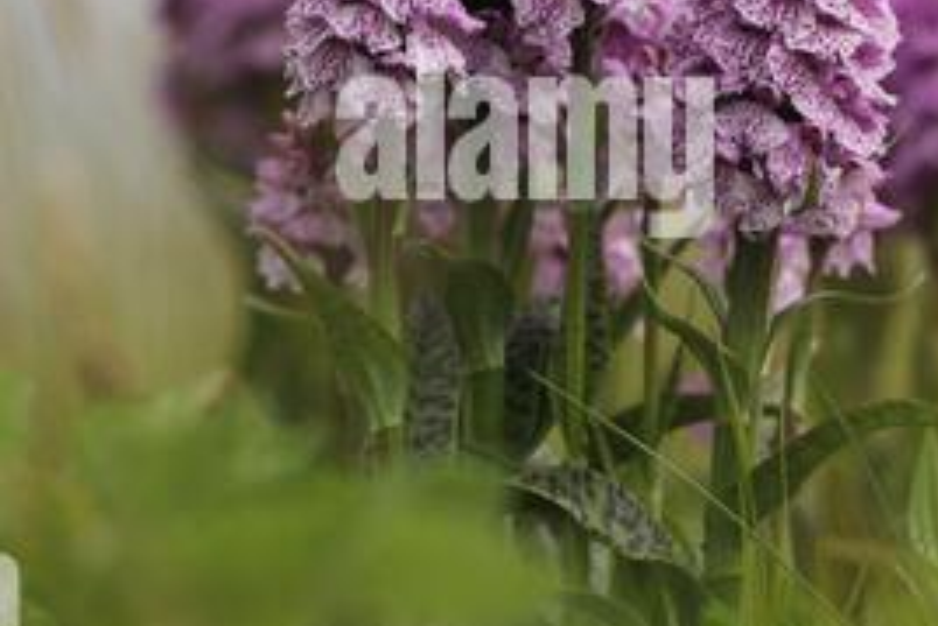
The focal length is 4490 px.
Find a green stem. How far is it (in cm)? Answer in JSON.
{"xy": [579, 274], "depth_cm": 76.3}
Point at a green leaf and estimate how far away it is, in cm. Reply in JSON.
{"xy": [834, 442], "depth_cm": 74.6}
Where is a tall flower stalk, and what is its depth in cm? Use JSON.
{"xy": [789, 96], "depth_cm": 74.0}
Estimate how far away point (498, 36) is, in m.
0.76
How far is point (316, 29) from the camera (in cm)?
74.1
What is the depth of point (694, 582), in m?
0.74
